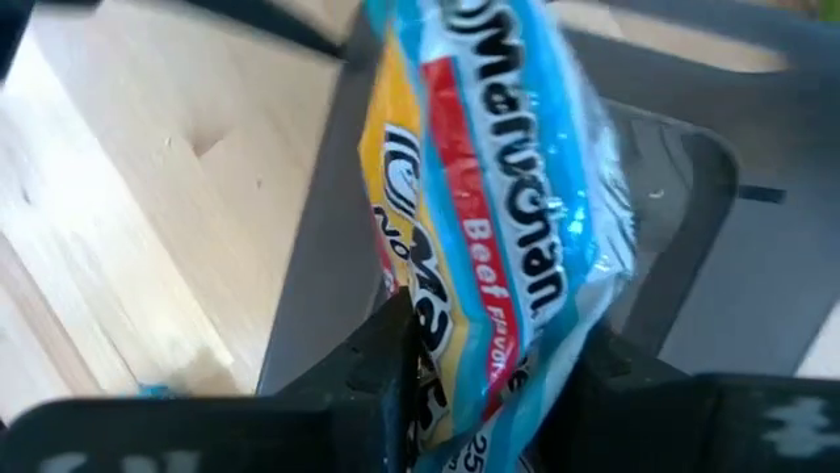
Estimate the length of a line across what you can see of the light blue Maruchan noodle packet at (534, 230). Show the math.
True size ≈ 3.2 cm
Edges: (437, 236), (631, 225)
Size in the image = √((631 - 437)² + (236 - 225)²) = 194 px
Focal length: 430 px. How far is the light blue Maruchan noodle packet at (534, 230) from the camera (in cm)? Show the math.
Depth = focal length × true size / size in the image = 430 × 3.2 / 194 = 7.1 cm
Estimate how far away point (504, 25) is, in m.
0.064
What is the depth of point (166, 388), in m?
0.242
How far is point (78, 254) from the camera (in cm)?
24.4
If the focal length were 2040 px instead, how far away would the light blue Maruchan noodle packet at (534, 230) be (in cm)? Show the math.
Depth = focal length × true size / size in the image = 2040 × 3.2 / 194 = 33.6 cm
